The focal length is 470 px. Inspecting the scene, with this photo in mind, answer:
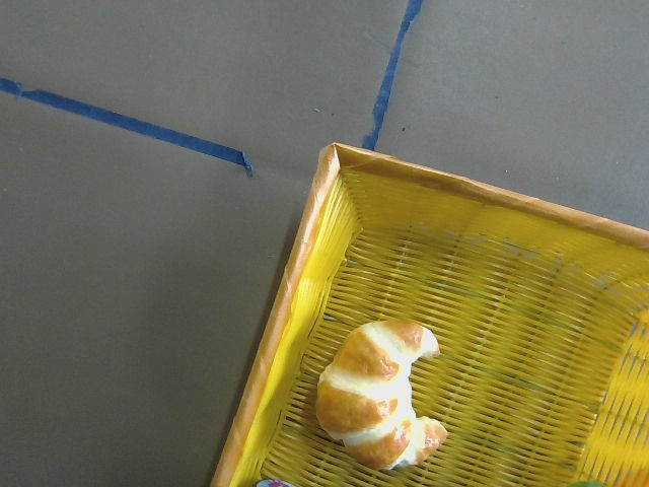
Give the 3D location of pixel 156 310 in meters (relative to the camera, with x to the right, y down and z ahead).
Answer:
(-0.129, 0.053, 0.357)

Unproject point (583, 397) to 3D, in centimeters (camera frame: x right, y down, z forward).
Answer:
(18.6, 11.2, 33.8)

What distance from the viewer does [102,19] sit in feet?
1.197

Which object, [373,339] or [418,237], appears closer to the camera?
[373,339]

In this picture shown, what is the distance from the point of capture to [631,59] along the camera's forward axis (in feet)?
1.162

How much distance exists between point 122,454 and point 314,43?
34.6cm

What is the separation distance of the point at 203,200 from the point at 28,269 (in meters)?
0.145

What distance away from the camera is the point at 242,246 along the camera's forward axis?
357 mm

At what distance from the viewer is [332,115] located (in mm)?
359

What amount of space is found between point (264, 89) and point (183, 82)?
6.3 centimetres

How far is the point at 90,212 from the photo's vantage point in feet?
1.183

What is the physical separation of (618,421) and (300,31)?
36.7 centimetres

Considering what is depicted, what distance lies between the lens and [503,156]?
354 mm

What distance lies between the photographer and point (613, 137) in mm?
353

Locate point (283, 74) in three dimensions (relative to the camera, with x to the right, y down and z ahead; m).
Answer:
(-0.033, -0.129, 0.361)

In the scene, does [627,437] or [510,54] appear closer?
[627,437]

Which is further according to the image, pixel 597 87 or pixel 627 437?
pixel 597 87

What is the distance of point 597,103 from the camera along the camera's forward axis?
1.161ft

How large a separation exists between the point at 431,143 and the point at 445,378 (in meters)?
0.174

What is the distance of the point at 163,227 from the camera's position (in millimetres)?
359

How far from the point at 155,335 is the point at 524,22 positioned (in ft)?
1.209
